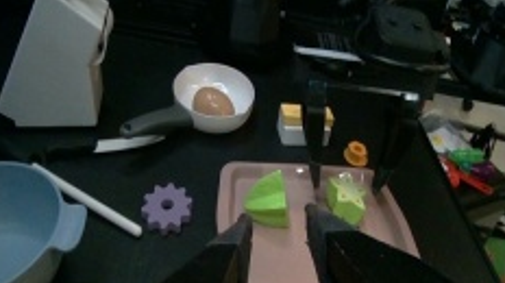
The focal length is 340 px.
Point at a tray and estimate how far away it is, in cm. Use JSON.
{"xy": [281, 257], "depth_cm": 35.8}
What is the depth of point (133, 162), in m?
0.410
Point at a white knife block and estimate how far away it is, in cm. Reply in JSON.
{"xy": [55, 77], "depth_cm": 39.3}
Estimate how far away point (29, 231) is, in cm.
31.4
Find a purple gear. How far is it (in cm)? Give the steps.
Position in the image: (164, 210)
Edge pixels: (142, 208), (190, 208)
Apparent span = 190 - 142 = 48 px
Physical span ≈ 5.0 cm
Depth = focal length · physical span / apparent span = 340 · 5.0 / 48 = 35.4 cm
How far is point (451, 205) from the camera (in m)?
0.462
